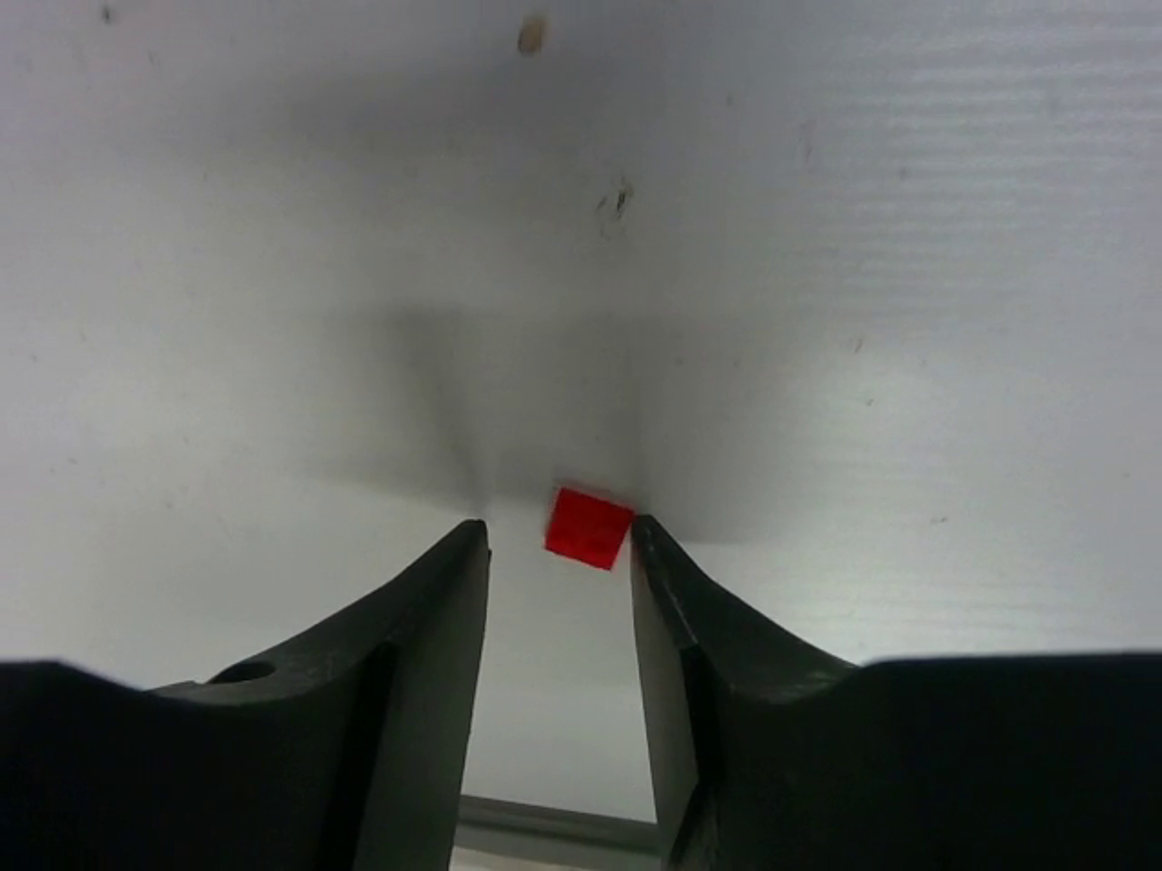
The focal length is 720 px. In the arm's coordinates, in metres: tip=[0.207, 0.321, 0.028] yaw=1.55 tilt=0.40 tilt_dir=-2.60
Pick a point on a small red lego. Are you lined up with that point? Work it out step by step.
Small red lego: at (589, 527)
Spot straight below the gripper: (562, 525)
Offset right in the image ≈ 0.005 m
Offset up in the image ≈ 0.000 m
Image right, in the arm's axes = (cos(yaw), sin(yaw)) = (cos(1.55), sin(1.55)) = (0.021, 1.000)
Image up, in the arm's axes = (-sin(yaw), cos(yaw)) = (-1.000, 0.021)
Move = offset right × image right + offset up × image up = 0.005 × (0.021, 1.000) + 0.000 × (-1.000, 0.021) = (0.000, 0.005) m
Goal = tip + move = (0.207, 0.321) + (0.000, 0.005) = (0.207, 0.326) m
Length of the move = √(0.000² + 0.005²) = 0.005 m
Lined up (within 0.02 m)? 0.005 < 0.02, so yes
